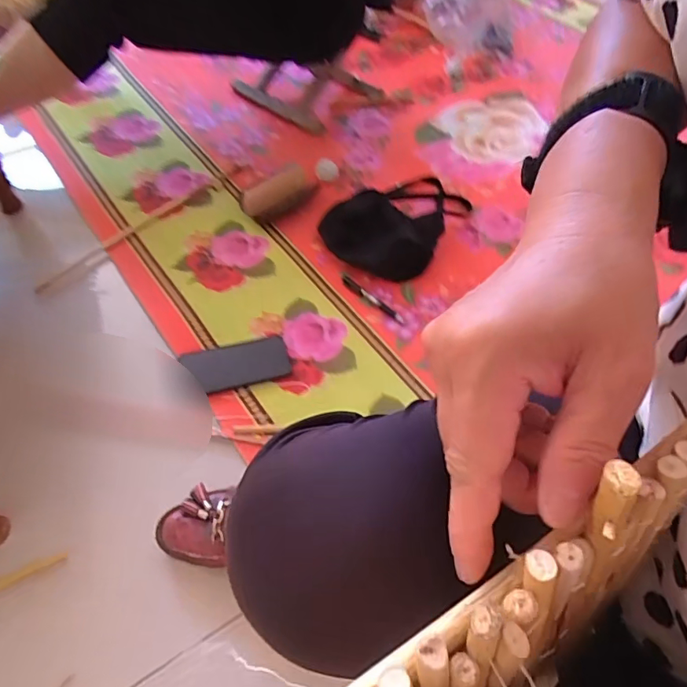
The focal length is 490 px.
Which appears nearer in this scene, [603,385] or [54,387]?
[603,385]

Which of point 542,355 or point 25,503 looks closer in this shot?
point 542,355

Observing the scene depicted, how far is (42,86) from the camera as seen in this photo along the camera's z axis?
969 mm

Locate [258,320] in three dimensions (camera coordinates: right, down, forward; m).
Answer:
(-0.141, -0.038, 0.814)

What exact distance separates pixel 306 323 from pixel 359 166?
43.1 cm

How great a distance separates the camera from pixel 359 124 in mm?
1151

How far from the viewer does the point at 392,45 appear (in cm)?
122.8

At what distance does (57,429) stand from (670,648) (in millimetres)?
876

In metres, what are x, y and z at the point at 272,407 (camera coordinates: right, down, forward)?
(-0.104, 0.094, 0.723)

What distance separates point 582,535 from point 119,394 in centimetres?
92.2

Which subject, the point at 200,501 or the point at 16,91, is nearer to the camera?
the point at 200,501

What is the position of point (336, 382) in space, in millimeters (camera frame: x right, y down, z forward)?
(-11, 59, 754)

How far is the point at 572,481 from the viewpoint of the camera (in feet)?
0.53

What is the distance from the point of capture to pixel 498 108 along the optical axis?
1.23 meters

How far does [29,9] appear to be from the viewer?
2.863 feet

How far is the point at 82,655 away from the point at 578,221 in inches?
25.38

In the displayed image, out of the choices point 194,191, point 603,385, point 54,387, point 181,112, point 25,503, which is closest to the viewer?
point 603,385

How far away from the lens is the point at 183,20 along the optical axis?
103.0cm

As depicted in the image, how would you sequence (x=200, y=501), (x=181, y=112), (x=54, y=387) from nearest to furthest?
(x=200, y=501), (x=54, y=387), (x=181, y=112)

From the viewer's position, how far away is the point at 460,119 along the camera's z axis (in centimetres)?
116.6

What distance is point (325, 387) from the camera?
0.75 metres

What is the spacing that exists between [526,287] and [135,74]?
4.286 ft

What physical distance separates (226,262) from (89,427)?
0.38 m
